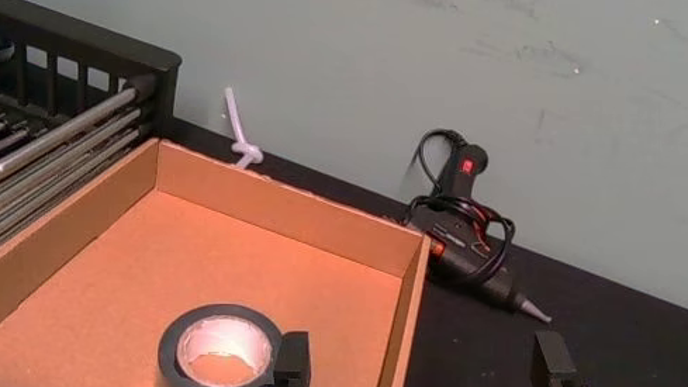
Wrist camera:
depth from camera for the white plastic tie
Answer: 447 millimeters
